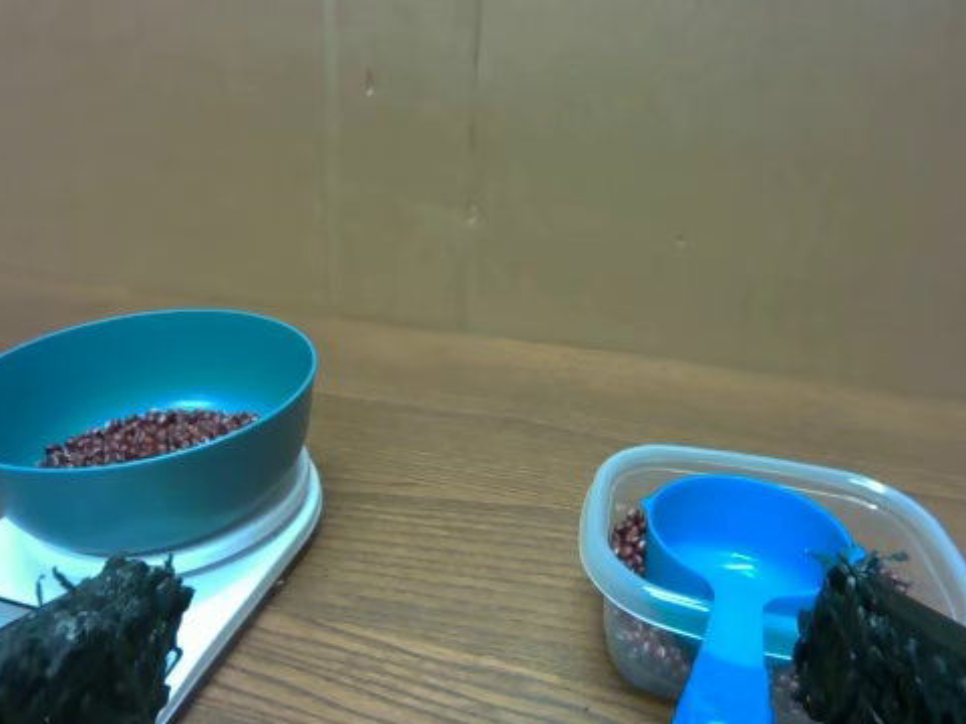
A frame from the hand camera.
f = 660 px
Compute the lateral displacement of the bowl located at (226, 360) from the center of the fingertips.
A: left: 171 millimeters
B: right: 171 millimeters
Answer: A
Which way must you shift to be aligned with the blue scoop located at (739, 531): left or right?
A: right
B: left
Answer: A
What's the forward offset of the bowl located at (226, 360) from the fingertips along the tool axis?
A: 645 millimeters
B: 293 millimeters
Answer: B
Depth reading at the blue scoop located at (739, 531)?
A: 670 millimeters
B: 325 millimeters
C: 1381 millimeters
D: 158 millimeters
Answer: B
